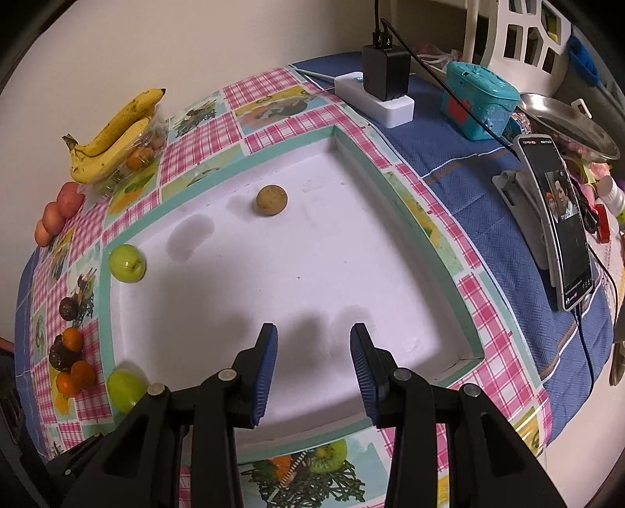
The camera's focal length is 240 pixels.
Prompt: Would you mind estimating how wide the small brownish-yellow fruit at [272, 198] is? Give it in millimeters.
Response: 26 millimetres

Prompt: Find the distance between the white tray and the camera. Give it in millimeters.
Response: 178 millimetres

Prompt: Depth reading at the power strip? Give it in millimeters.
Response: 217 millimetres

